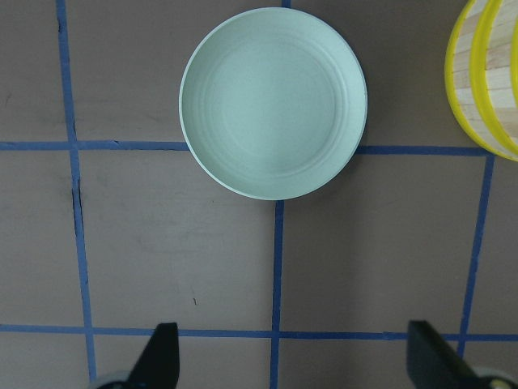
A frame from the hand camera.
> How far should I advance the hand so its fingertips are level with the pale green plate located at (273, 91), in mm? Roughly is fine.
270 millimeters.
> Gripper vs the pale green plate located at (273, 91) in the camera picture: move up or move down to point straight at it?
Up.
